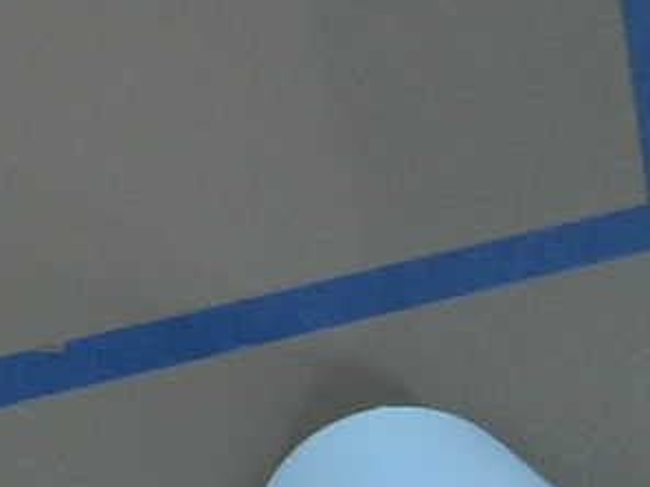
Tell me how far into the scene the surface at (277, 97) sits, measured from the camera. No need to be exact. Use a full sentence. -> From the lens, the surface at (277, 97) is about 204 mm away.
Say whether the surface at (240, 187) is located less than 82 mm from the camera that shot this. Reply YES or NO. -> NO
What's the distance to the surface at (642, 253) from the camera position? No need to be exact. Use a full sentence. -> In this image, the depth of the surface at (642, 253) is roughly 229 mm.
